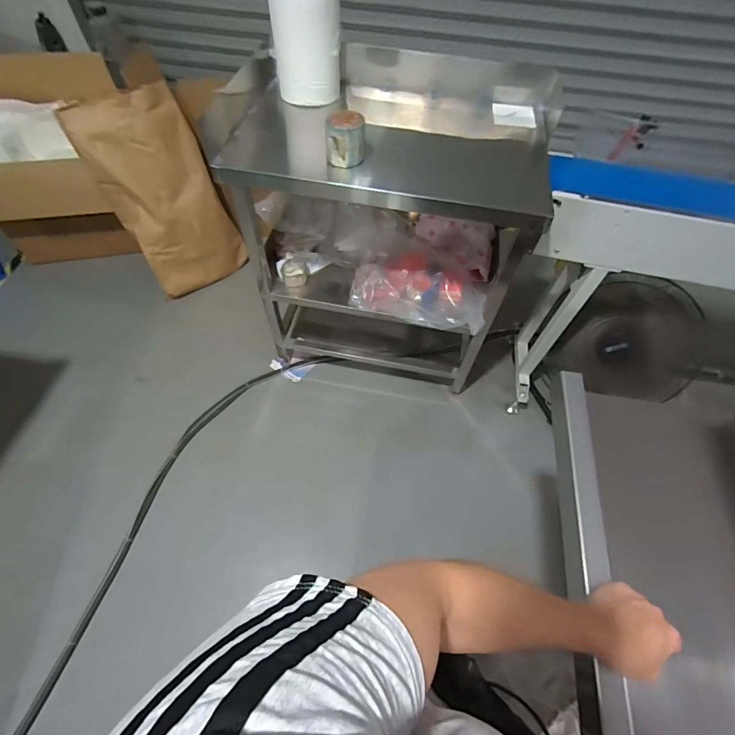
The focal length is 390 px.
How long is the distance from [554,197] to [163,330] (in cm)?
162.2

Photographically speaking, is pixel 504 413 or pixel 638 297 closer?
pixel 638 297

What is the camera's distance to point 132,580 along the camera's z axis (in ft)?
4.026

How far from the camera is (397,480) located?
58.66 inches

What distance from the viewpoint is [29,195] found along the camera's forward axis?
167.2cm

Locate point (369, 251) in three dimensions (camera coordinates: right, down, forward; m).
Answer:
(0.006, -0.380, 1.281)

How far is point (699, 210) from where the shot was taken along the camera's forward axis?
1.052 meters

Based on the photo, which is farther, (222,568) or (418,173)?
(418,173)

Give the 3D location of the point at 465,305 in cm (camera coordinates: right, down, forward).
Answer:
(31.5, -19.9, 126.1)

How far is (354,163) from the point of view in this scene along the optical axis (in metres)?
0.948

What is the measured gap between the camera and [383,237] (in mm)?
1313

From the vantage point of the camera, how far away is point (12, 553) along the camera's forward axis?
120.1 cm

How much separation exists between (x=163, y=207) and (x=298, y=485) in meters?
1.245

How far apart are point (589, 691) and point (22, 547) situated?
60.69 inches

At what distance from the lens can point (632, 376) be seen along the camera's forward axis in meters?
1.465

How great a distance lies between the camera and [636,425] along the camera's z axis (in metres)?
0.845

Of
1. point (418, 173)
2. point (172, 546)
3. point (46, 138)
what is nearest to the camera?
point (172, 546)

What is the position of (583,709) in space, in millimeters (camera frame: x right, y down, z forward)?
(233, 368, 421)

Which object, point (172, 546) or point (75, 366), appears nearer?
point (172, 546)

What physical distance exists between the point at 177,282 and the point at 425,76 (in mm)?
1318

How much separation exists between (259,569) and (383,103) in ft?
5.202

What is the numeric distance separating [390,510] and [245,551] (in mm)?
532

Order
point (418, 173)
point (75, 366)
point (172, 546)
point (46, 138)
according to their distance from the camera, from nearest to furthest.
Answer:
point (172, 546)
point (75, 366)
point (46, 138)
point (418, 173)
